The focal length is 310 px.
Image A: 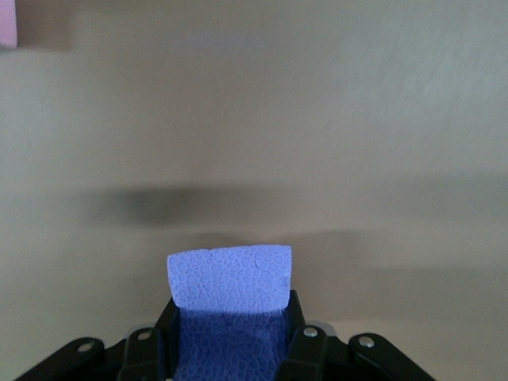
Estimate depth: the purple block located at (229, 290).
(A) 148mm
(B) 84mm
(A)
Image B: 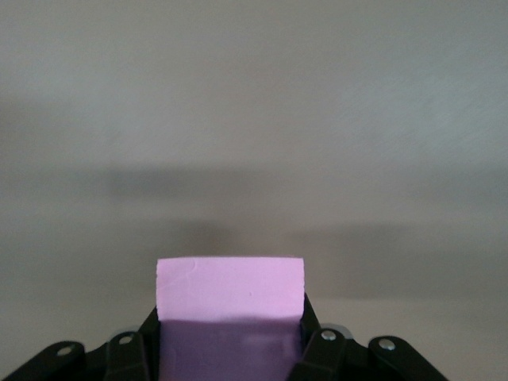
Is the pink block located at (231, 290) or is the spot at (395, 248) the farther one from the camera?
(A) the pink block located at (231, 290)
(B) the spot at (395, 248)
(B)
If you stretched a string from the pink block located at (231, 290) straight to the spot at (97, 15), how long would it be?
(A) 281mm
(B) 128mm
(A)
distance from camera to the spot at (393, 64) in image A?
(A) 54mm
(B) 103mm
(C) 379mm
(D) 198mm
(D)
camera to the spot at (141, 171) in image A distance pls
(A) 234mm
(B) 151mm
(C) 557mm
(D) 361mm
(A)
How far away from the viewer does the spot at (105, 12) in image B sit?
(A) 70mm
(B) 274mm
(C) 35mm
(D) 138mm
(B)
